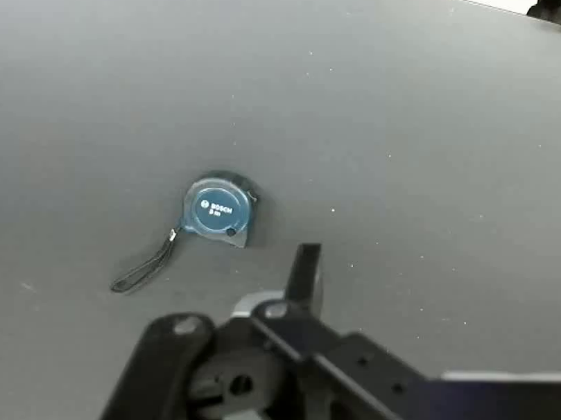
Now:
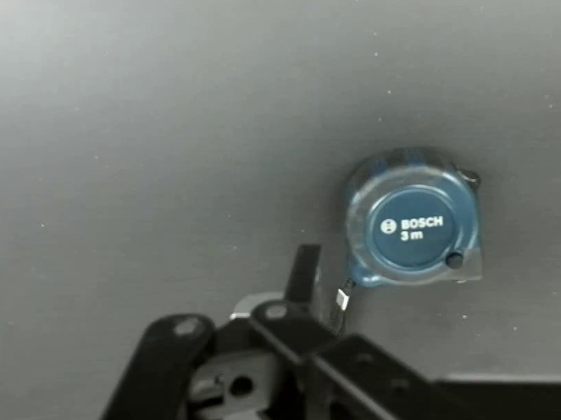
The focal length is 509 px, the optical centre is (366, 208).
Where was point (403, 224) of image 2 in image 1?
[212, 205]
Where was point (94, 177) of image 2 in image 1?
[68, 126]
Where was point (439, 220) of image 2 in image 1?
[230, 210]
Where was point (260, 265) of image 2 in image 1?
[136, 203]
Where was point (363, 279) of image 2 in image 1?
[185, 226]
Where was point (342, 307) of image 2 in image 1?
[170, 239]
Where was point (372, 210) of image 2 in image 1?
[199, 193]
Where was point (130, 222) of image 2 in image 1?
[76, 155]
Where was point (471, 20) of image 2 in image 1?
[283, 126]
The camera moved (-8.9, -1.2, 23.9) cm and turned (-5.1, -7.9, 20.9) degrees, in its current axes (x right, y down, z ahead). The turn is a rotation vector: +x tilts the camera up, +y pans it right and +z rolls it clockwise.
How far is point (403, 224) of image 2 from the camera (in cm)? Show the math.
In image 1: (212, 205)
Lens distortion: small
Corrected for the turn = (212, 205) rotated by (5.1, 7.9, -20.9) degrees = (285, 202)
Shift in x = 285 - 403 = -118 px
Pixels from centre = 285 - 366 = -81 px
Depth = (focal length × move right - pixels from centre × move ahead) / shift = (509 × (-8.9) - (-81) × 23.9) / (-118) = (-4530.1 - (-1935.9)) / (-118) = -2594.2 / (-118) = 22.0 cm
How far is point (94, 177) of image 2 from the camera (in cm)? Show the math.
In image 1: (68, 126)
Lens distortion: small
Corrected for the turn = (68, 126) rotated by (5.1, 7.9, -20.9) degrees = (136, 181)
Shift in x = 136 - 94 = 42 px
Pixels from centre = 136 - 366 = -230 px
Depth = (focal length × move right - pixels from centre × move ahead) / shift = (509 × (-8.9) - (-230) × 23.9) / 42 = (-4530.1 - (-5497)) / 42 = 966.9 / 42 = 23.0 cm
